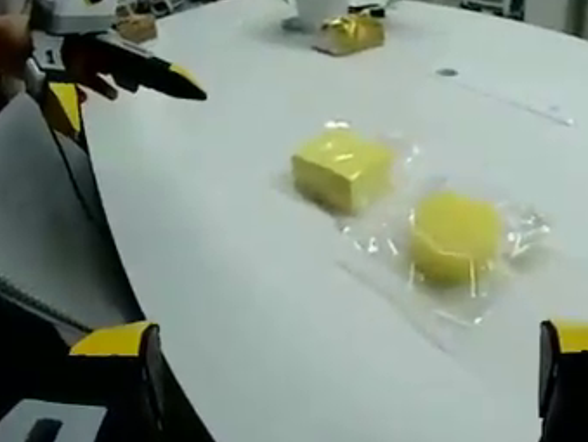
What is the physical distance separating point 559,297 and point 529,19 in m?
3.122

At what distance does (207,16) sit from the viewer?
1413mm

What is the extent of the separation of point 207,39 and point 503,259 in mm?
1069

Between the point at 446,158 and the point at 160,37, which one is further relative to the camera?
the point at 160,37

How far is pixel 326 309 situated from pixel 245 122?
35.0 centimetres

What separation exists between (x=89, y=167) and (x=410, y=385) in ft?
1.855

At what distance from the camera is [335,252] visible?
1.048 ft

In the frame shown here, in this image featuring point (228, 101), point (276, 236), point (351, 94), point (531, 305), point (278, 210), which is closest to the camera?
point (531, 305)

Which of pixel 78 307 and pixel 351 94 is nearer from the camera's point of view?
pixel 78 307

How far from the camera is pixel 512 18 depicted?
2.428m

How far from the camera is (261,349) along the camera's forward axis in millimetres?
259

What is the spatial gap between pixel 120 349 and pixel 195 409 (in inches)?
6.55

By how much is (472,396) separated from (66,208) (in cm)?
45.6

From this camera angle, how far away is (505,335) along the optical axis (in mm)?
225

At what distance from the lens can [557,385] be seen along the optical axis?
68 millimetres

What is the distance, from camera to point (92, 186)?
1.663 feet

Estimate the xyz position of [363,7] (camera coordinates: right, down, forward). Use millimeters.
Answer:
(201, -659, 984)

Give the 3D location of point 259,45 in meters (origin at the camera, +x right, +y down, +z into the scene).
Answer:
(-0.098, -0.437, 0.851)

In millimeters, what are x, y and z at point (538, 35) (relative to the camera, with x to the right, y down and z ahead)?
(641, -480, 720)

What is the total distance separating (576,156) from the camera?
349 mm

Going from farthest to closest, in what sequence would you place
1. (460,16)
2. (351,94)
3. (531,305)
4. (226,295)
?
(460,16) > (351,94) > (226,295) > (531,305)

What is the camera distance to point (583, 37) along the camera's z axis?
85.35 inches

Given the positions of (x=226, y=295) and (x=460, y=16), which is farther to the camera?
(x=460, y=16)
